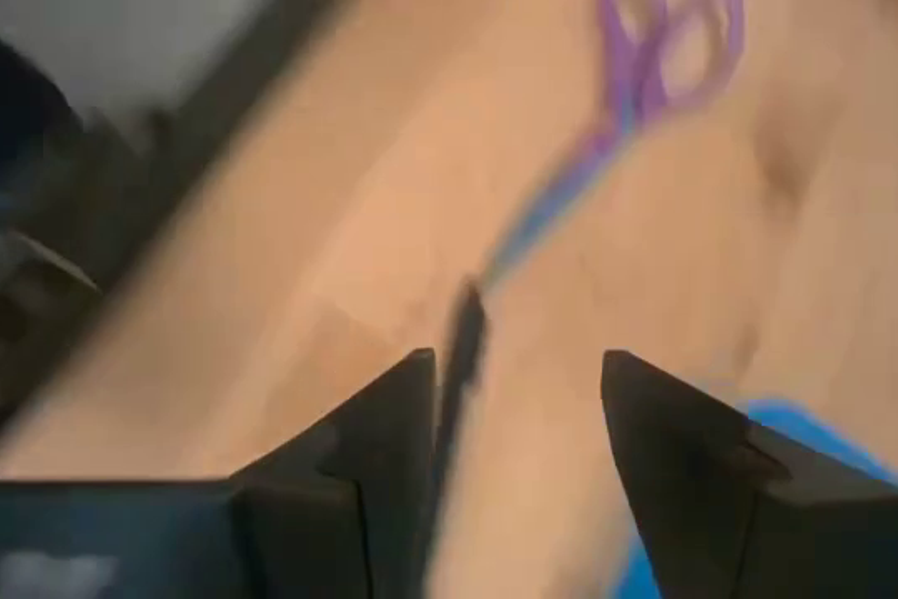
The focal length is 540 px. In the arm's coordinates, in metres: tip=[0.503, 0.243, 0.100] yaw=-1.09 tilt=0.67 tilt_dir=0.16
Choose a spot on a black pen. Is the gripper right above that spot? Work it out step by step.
Black pen: pixel (461, 360)
Spot straight below the gripper: (425, 418)
Error right in the picture ~ 0.014 m
Error up in the picture ~ 0.022 m
Picture right, in the arm's axes = (cos(yaw), sin(yaw)) = (cos(-1.09), sin(-1.09)) = (0.462, -0.887)
Picture up, in the arm's axes = (-sin(yaw), cos(yaw)) = (0.887, 0.462)
Move = error right * picture right + error up * picture up = 0.014 * (0.462, -0.887) + 0.022 * (0.887, 0.462) = (0.026, -0.002) m
New position = tip + move = (0.503, 0.243) + (0.026, -0.002) = (0.529, 0.241) m
Distance to move = sqrt(0.026**2 + (-0.002)**2) = 0.026 m
Lined up (within 0.02 m)? 0.026 >= 0.02, so no
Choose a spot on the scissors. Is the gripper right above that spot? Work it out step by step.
Scissors: pixel (644, 67)
Spot straight below the gripper: (425, 418)
Error right in the picture ~ 0.101 m
Error up in the picture ~ 0.166 m
Picture right, in the arm's axes = (cos(yaw), sin(yaw)) = (cos(-1.09), sin(-1.09)) = (0.462, -0.887)
Picture up, in the arm's axes = (-sin(yaw), cos(yaw)) = (0.887, 0.462)
Move = error right * picture right + error up * picture up = 0.101 * (0.462, -0.887) + 0.166 * (0.887, 0.462) = (0.194, -0.013) m
New position = tip + move = (0.503, 0.243) + (0.194, -0.013) = (0.697, 0.230) m
Distance to move = sqrt(0.194**2 + (-0.013)**2) = 0.194 m
Lined up (within 0.02 m)? 0.194 >= 0.02, so no
